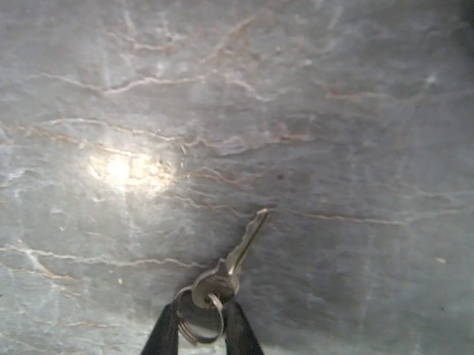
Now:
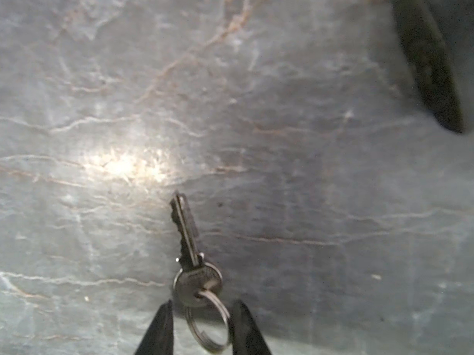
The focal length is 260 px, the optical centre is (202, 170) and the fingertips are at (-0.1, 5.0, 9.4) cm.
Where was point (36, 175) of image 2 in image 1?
[82, 141]
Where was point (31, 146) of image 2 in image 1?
[81, 109]
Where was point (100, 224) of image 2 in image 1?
[146, 197]
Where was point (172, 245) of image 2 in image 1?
[222, 221]
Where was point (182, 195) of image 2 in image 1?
[240, 166]
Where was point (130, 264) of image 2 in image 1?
[173, 242]
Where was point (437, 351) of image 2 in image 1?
out of view
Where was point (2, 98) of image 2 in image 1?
[56, 55]
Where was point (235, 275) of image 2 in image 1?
[287, 257]
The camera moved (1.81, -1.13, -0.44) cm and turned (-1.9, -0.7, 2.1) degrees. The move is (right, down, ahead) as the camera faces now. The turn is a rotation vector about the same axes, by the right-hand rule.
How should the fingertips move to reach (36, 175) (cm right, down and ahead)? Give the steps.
In image 1: (82, 141)
Lens distortion: small
Without the rotation = (82, 141) rotated by (1.9, 0.7, -2.1) degrees = (84, 137)
Disparity in x = 84 - 36 = 48 px
Pixels from centre = 84 - 202 = -118 px
Depth = (focal length × move right - pixels from centre × move ahead) / disparity = (260 × 1.81 - (-118) × (-0.44)) / 48 = (470.6 - 51.92) / 48 = 418.68 / 48 = 8.7 cm
Right of the camera = (x - centre x) × depth / focal length = (36 - 202) × 8.7 / 260 = -5.6 cm
Down from the camera = (y - centre y) × depth / focal length = (175 - 170) × 8.7 / 260 = 0.2 cm
Offset = (right, down, depth) - fingertips = (-5.6, 0.2, 8.7) - (-0.1, 5.0, 9.4) = (-5.5, -4.8, -0.7) cm
Between the fingers? no
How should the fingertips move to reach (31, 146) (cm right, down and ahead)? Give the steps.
In image 1: (81, 109)
Lens distortion: small
Without the rotation = (81, 109) rotated by (1.9, 0.7, -2.1) degrees = (82, 105)
Disparity in x = 82 - 31 = 51 px
Pixels from centre = 82 - 202 = -120 px
Depth = (focal length × move right - pixels from centre × move ahead) / disparity = (260 × 1.81 - (-120) × (-0.44)) / 51 = (470.6 - 52.8) / 51 = 417.8 / 51 = 8.2 cm
Right of the camera = (x - centre x) × depth / focal length = (31 - 202) × 8.2 / 260 = -5.4 cm
Down from the camera = (y - centre y) × depth / focal length = (146 - 170) × 8.2 / 260 = -0.8 cm
Offset = (right, down, depth) - fingertips = (-5.4, -0.8, 8.2) - (-0.1, 5.0, 9.4) = (-5.3, -5.8, -1.2) cm
Between the fingers? no
